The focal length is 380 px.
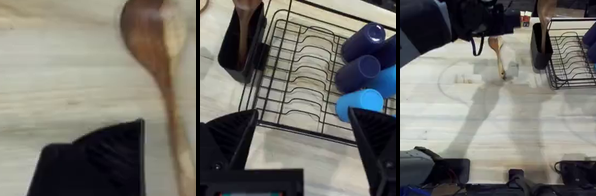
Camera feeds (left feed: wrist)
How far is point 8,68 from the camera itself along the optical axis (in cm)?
38.3

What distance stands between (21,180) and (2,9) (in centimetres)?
17.1

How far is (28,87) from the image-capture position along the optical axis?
381 mm

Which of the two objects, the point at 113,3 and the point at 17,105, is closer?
the point at 17,105

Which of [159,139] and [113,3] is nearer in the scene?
[159,139]

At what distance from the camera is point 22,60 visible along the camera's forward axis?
38.6cm

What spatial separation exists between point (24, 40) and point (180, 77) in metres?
0.166

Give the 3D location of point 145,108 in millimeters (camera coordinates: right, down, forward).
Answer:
(50, 11, 385)

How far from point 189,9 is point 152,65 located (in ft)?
0.272

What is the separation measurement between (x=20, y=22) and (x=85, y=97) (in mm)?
100

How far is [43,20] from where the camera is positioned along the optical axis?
396mm

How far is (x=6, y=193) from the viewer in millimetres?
360

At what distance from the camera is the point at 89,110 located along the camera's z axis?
0.381 meters

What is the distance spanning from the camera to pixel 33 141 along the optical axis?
1.217ft

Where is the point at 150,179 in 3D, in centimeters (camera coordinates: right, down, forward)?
(5.3, 8.1, 37.1)

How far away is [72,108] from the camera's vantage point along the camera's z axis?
1.246ft

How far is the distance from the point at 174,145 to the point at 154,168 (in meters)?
0.032

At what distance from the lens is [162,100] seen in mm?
388

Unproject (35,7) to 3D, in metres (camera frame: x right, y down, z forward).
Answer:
(-0.063, -0.092, 0.398)

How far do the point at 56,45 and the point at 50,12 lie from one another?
3.6 cm
